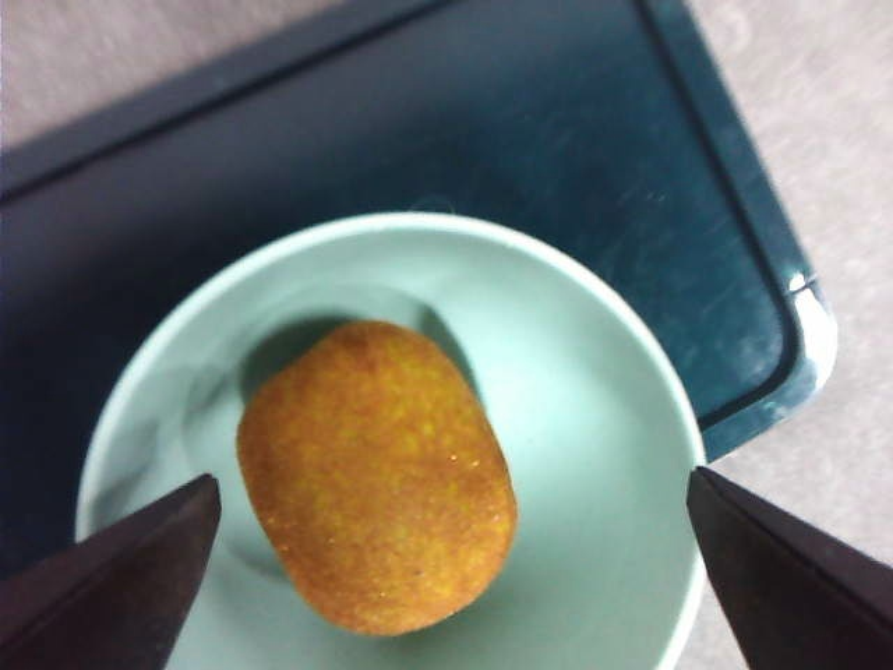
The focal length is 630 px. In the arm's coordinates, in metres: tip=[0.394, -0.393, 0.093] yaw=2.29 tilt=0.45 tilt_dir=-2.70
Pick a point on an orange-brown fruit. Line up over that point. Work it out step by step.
Orange-brown fruit: at (378, 476)
Where the gripper would land: (451, 474)
Offset right in the picture ≈ -0.016 m
Offset up in the picture ≈ 0.000 m
Picture right, in the arm's axes = (cos(yaw), sin(yaw)) = (cos(2.29), sin(2.29)) = (-0.659, 0.752)
Picture up, in the arm's axes = (-sin(yaw), cos(yaw)) = (-0.752, -0.659)
Move = offset right · picture right + offset up · picture up = -0.016 · (-0.659, 0.752) + 0.000 · (-0.752, -0.659) = (0.011, -0.012) m
Goal = tip + move = (0.394, -0.393) + (0.011, -0.012) = (0.405, -0.405) m
Length of the move = √(0.011² + (-0.012)²) = 0.016 m
Already lined up (within 0.02 m)? 0.016 < 0.02, so yes
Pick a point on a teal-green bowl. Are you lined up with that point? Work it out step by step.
Teal-green bowl: at (586, 378)
Where the gripper would land: (451, 474)
Offset right in the picture ≈ 0.037 m
Offset up in the picture ≈ 0.021 m
Picture right, in the arm's axes = (cos(yaw), sin(yaw)) = (cos(2.29), sin(2.29)) = (-0.659, 0.752)
Picture up, in the arm's axes = (-sin(yaw), cos(yaw)) = (-0.752, -0.659)
Move = offset right · picture right + offset up · picture up = 0.037 · (-0.659, 0.752) + 0.021 · (-0.752, -0.659) = (-0.040, 0.014) m
Goal = tip + move = (0.394, -0.393) + (-0.040, 0.014) = (0.354, -0.379) m
Length of the move = √((-0.040)² + 0.014²) = 0.042 m
Lined up (within 0.02 m)? 0.042 ≥ 0.02, so no
